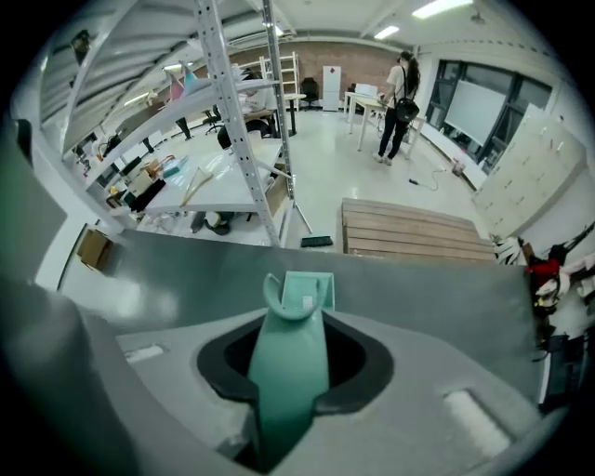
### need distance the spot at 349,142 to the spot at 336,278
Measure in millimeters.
Approx. 2565 millimeters.

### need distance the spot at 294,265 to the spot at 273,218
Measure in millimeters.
Approx. 509 millimeters.

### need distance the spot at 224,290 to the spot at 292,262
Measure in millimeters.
Approx. 392 millimeters.

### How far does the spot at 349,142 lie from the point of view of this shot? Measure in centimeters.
Approx. 217.5 centimeters.

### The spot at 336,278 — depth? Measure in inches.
Approx. 27.2 inches.

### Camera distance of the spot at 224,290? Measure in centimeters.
Approx. 66.8 centimeters.

